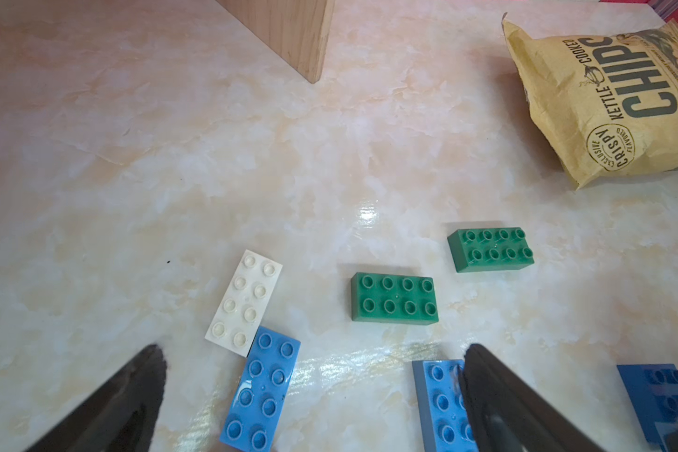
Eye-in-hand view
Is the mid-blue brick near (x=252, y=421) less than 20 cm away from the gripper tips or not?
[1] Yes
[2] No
1
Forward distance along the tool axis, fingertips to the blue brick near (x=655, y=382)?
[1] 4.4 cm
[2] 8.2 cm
2
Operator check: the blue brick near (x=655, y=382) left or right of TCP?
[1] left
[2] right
2
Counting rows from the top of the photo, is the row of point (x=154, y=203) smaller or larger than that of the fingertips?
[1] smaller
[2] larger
1
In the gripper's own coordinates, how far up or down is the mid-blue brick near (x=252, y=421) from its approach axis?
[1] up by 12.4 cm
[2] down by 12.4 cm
2
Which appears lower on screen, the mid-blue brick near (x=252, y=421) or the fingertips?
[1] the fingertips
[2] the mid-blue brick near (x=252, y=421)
2
